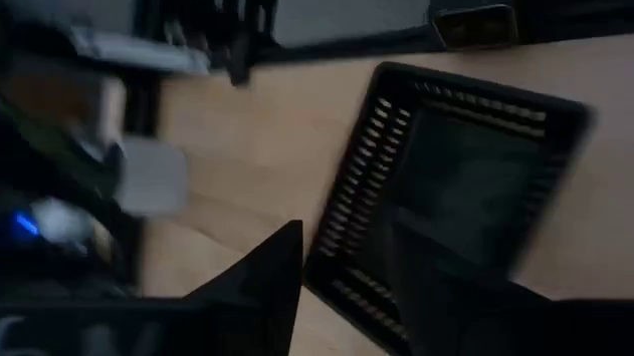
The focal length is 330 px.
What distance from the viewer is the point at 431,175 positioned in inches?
9.28

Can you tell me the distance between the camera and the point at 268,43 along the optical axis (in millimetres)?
345

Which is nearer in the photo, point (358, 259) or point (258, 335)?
point (258, 335)

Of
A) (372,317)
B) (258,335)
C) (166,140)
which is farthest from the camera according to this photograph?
(166,140)

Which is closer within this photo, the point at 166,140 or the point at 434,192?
the point at 434,192

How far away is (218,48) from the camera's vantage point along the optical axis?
400 millimetres

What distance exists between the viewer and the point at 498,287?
6.2 centimetres

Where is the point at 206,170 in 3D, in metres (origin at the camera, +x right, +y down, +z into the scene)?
(-0.135, -0.009, 0.398)

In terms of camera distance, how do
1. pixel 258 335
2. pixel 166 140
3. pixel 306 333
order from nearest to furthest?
pixel 258 335 → pixel 306 333 → pixel 166 140

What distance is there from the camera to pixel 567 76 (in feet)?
0.613

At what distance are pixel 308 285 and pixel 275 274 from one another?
0.555 ft

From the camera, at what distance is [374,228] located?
254 millimetres

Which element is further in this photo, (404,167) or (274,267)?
(404,167)

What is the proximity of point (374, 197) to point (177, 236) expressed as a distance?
0.302 meters

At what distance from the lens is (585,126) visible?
0.140m

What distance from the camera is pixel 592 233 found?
177 mm

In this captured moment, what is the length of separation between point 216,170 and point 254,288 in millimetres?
345

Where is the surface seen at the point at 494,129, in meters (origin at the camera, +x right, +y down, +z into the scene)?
(0.115, -0.031, 0.208)

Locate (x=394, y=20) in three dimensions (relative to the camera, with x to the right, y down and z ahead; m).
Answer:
(0.060, -0.122, 0.250)

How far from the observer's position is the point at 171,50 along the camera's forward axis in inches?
16.54

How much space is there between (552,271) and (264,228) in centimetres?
24.4

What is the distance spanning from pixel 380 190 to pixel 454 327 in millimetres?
181

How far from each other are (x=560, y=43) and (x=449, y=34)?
0.213 ft
